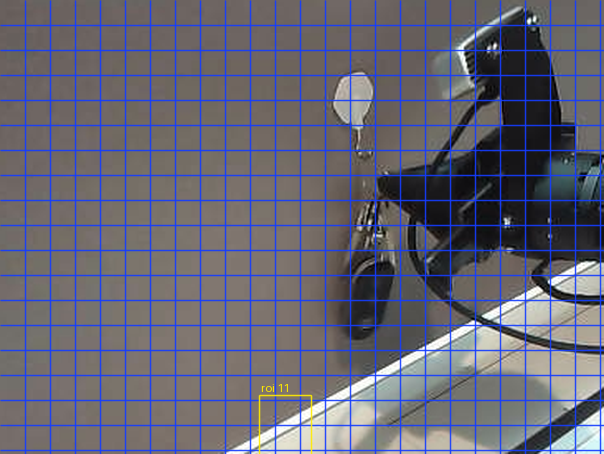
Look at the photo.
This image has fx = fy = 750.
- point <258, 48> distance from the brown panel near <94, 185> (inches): 4.5
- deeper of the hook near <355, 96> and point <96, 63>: hook near <355, 96>
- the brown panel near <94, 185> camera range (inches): 15.2
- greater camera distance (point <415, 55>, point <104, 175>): point <415, 55>
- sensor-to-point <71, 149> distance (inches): 14.7
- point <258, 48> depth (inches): 16.4
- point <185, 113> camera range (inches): 15.9
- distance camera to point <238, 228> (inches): 17.8
